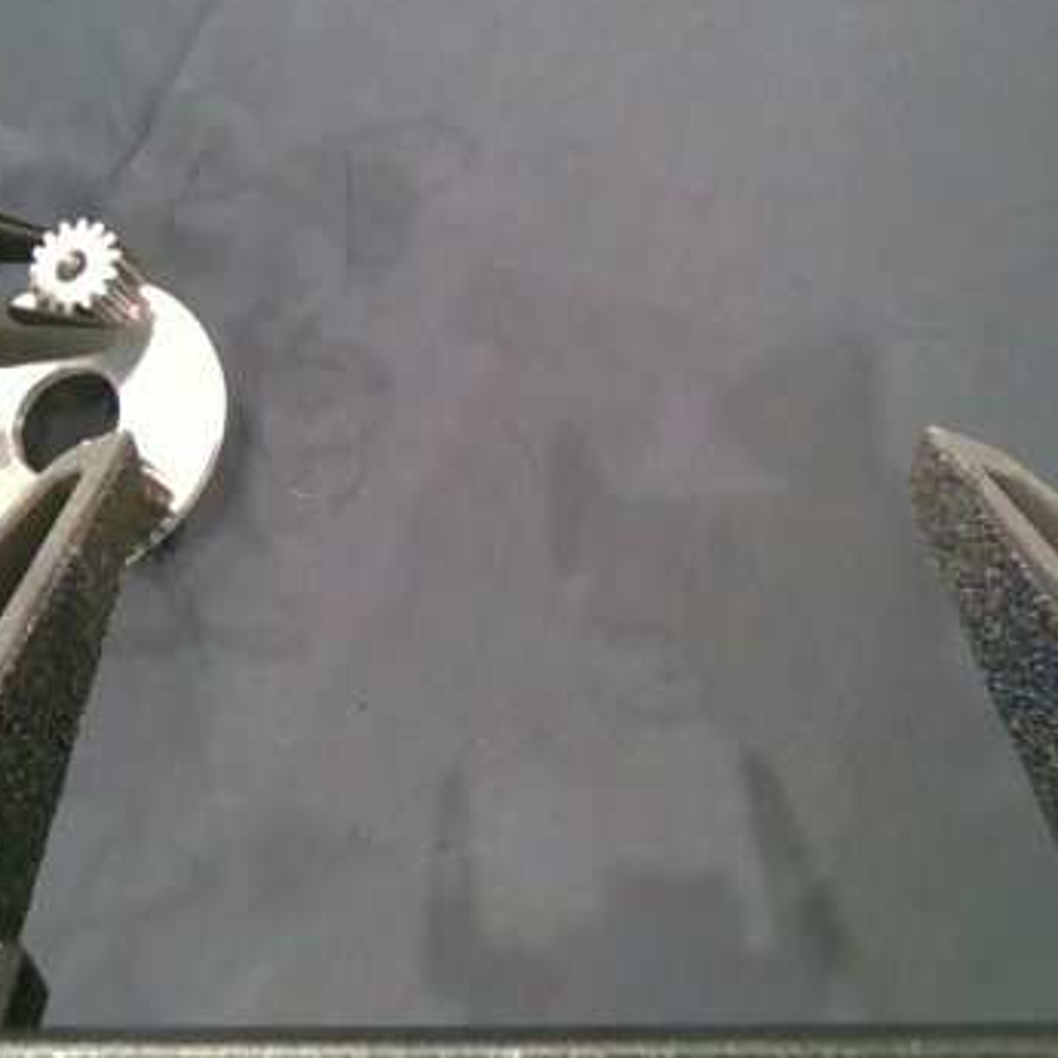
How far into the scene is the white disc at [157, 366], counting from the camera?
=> approx. 0.424 m
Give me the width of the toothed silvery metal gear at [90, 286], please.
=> approx. 0.041 m
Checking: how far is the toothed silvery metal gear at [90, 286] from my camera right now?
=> approx. 0.389 m
